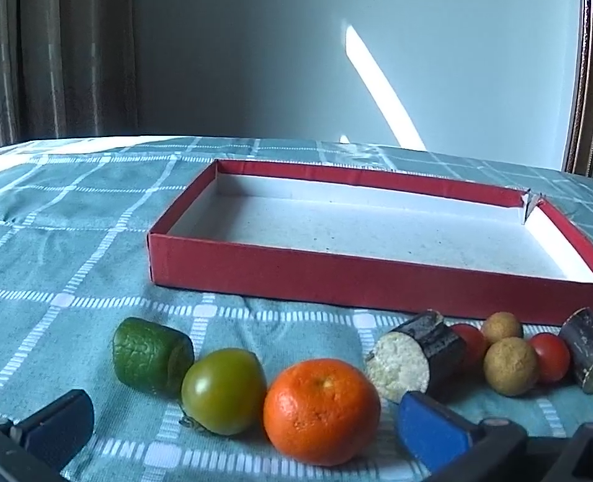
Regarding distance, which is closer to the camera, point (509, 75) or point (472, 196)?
point (472, 196)

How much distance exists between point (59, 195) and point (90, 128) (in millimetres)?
865

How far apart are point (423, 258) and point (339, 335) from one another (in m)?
0.125

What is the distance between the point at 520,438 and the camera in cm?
7.9

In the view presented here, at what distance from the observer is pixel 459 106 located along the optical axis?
1111 millimetres

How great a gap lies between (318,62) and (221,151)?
2.252 feet

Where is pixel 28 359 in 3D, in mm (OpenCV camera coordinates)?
(-134, 58, 199)

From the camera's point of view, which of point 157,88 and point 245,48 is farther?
point 157,88

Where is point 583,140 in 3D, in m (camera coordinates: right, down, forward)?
(0.701, -0.256, 0.951)

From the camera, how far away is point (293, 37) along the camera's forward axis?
1.158 meters

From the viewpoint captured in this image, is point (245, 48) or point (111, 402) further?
point (245, 48)

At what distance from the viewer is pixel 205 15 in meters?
1.181

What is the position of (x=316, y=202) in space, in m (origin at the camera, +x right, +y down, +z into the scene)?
(0.018, -0.036, 0.428)

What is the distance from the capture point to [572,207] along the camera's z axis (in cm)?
52.5

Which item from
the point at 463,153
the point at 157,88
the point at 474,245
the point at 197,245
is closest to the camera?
the point at 197,245

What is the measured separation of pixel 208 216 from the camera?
14.97 inches

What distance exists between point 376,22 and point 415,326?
1085 mm

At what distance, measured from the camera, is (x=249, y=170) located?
430mm

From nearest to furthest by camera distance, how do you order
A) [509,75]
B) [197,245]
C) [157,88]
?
[197,245] → [509,75] → [157,88]

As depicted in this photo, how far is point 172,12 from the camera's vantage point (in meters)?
1.191

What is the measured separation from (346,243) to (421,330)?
0.158 m

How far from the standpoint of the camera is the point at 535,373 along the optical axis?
199 mm

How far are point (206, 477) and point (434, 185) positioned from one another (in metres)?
0.351
